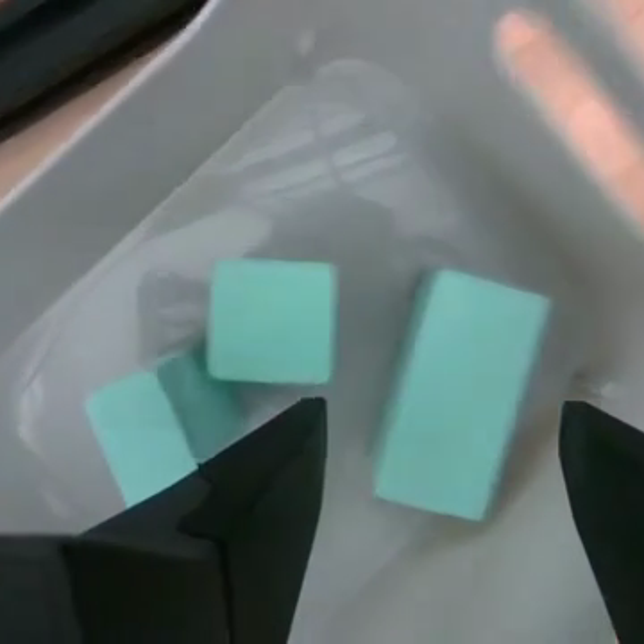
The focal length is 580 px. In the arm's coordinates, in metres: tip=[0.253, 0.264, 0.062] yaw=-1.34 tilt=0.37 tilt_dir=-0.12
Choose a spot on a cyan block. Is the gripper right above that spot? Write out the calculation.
Cyan block: at (480, 319)
Going straight down, the gripper lands at: (428, 414)
Gap right in the picture: about 0.012 m
Gap up in the picture: about 0.021 m
Picture right, in the arm's axes = (cos(yaw), sin(yaw)) = (cos(-1.34), sin(-1.34)) = (0.229, -0.973)
Picture up, in the arm's axes = (-sin(yaw), cos(yaw)) = (0.973, 0.229)
Move = gap right * picture right + gap up * picture up = 0.012 * (0.229, -0.973) + 0.021 * (0.973, 0.229) = (0.023, -0.007) m
New position = tip + move = (0.253, 0.264) + (0.023, -0.007) = (0.276, 0.257) m
Distance to move = sqrt(0.023^2 + (-0.007)^2) = 0.024 m
Lined up (within 0.02 m)? 0.024 >= 0.02, so no
